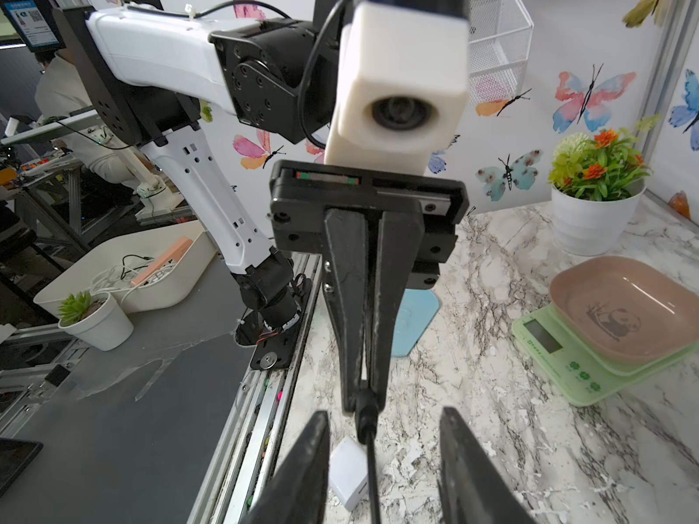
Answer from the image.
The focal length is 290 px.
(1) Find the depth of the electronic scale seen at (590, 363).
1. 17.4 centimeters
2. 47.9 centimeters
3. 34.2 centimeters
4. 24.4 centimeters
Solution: 3
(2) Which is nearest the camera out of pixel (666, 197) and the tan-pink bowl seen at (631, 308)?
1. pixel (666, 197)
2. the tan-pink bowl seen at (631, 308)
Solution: 2
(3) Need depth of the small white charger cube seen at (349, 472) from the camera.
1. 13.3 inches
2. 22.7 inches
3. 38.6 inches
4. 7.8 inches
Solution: 1
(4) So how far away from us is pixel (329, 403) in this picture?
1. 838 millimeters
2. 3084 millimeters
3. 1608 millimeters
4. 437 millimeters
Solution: 4
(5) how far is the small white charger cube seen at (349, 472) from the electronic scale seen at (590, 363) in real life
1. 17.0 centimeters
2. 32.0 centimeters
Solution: 2
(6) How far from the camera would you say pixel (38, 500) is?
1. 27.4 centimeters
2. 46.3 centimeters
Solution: 2
